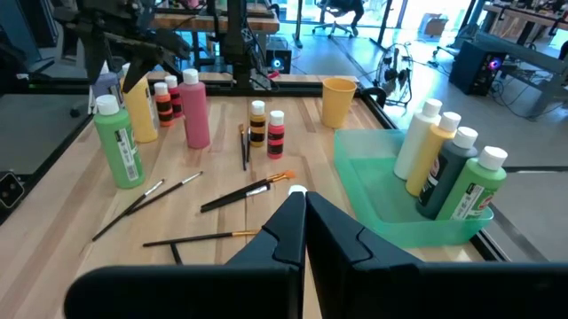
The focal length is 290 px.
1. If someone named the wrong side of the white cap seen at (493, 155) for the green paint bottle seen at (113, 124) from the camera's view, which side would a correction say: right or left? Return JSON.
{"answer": "left"}
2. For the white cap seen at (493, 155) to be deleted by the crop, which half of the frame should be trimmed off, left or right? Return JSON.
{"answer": "right"}
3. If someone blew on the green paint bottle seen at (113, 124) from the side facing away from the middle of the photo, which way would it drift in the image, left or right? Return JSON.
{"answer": "right"}
